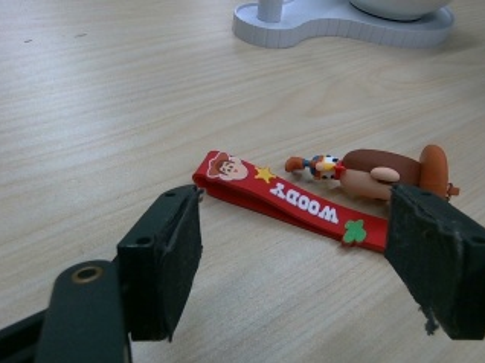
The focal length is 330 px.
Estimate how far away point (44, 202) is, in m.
0.137
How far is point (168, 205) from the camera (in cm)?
8.5
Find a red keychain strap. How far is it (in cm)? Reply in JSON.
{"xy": [243, 183], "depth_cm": 14.3}
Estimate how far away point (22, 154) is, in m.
0.152
